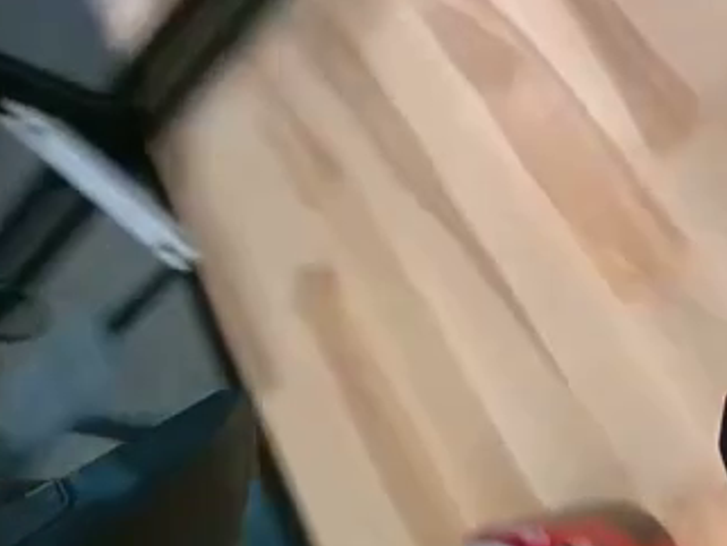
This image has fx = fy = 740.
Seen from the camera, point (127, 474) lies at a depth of 7.8 cm.
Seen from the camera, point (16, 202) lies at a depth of 68.0 cm.
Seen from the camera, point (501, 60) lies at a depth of 41.3 cm.
